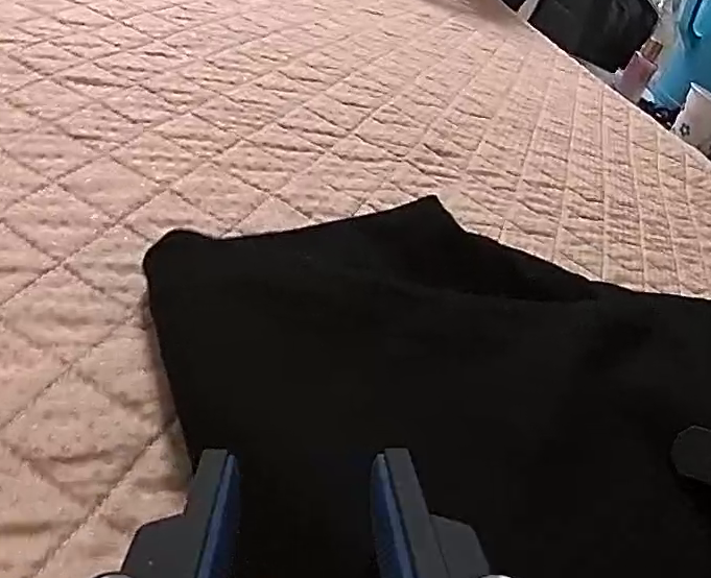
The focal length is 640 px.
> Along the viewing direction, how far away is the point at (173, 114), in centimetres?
27.1 cm
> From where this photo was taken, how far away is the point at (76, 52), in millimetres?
283 mm
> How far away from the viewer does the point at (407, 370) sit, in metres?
0.189 m
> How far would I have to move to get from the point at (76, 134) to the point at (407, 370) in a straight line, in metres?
0.159 m
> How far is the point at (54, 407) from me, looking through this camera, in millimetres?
146 mm
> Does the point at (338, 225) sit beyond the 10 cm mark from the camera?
yes
